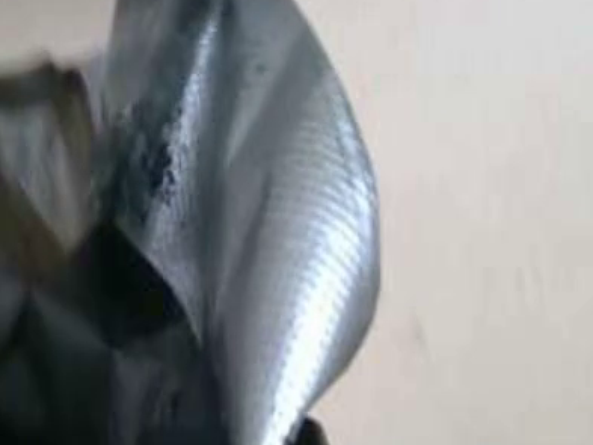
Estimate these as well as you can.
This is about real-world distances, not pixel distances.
### What is the Euclidean distance between the spot at pixel (x=222, y=278) and the spot at pixel (x=587, y=127)? No need to be exact.
40cm

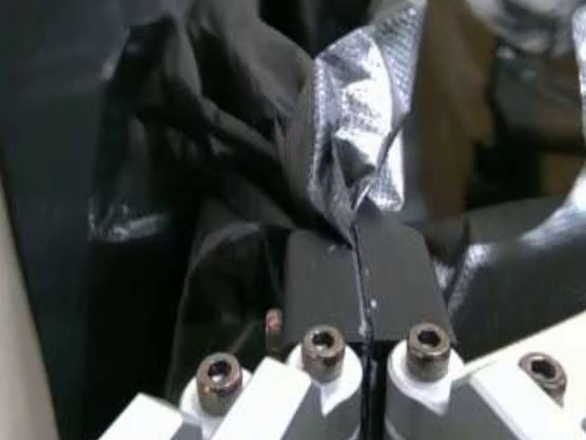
### What is the Euclidean distance between the spot at pixel (x=47, y=328) and the spot at pixel (x=104, y=109)? No need to be exact.
10cm

